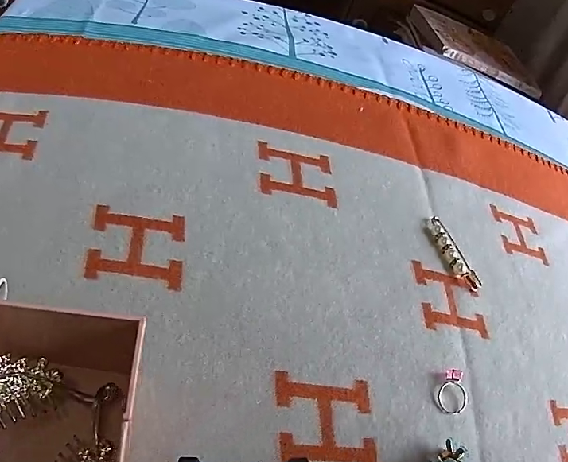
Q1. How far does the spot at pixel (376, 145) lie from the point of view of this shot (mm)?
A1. Roughly 336 mm

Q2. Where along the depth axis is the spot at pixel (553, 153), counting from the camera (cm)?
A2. Roughly 45.1 cm

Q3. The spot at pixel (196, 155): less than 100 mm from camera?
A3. No

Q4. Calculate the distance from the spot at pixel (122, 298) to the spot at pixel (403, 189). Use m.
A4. Roughly 0.194 m

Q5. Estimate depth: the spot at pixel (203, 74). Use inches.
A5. Roughly 13.0 in

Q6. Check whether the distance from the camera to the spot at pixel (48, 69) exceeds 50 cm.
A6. No

